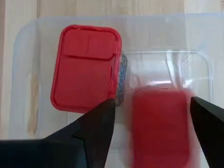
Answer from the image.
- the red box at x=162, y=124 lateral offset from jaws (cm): 0.7 to the right
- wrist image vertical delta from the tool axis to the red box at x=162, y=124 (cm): 1.4 down
